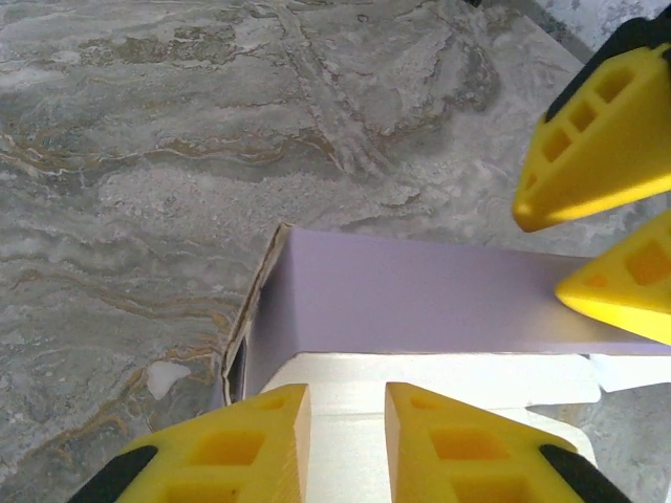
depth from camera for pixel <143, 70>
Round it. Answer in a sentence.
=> Along the camera's viewing axis, pixel <143, 70> is 30 cm out.
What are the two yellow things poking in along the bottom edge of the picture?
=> Gripper fingers
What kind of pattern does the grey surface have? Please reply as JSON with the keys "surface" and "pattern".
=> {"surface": "grey stone-like surface", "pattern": "swirling marbled veins"}
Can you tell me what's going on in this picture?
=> Yellow gripper fingers reach in from the bottom and the right around an open cardboard box with lilac sides, set on a grey stone-like surface.
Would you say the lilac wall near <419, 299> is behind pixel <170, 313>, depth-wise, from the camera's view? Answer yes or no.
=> no
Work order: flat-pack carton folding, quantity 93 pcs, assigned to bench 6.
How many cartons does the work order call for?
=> 93 pcs
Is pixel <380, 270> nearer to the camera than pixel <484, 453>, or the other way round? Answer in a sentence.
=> Of pixel <484, 453> and pixel <380, 270>, nearest the camera position is pixel <484, 453>.
